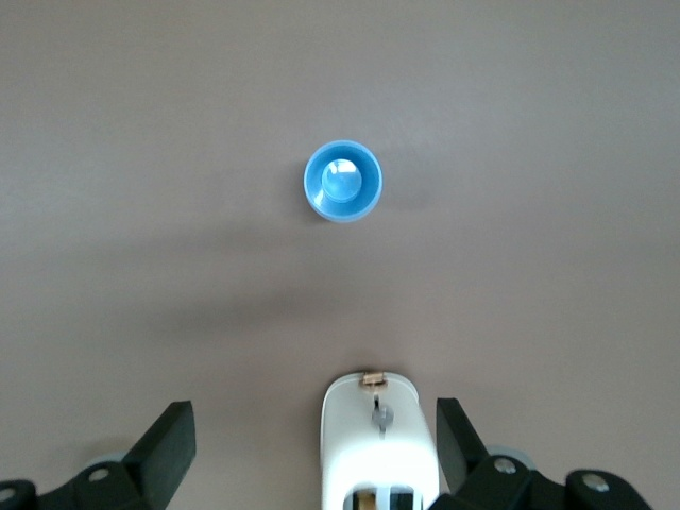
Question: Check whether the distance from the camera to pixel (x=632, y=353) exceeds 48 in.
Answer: Nope

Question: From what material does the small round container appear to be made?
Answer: It appears to be made of smooth, glossy plastic.

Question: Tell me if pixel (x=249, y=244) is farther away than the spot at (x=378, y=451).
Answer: Yep

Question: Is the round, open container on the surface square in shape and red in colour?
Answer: No, it is round and blue.

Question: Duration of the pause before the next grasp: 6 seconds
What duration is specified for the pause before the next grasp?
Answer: 6 seconds

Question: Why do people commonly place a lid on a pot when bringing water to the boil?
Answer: A lid retains heat and steam, so the water boils sooner.

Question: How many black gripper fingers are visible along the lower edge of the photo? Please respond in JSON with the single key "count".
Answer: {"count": 2}

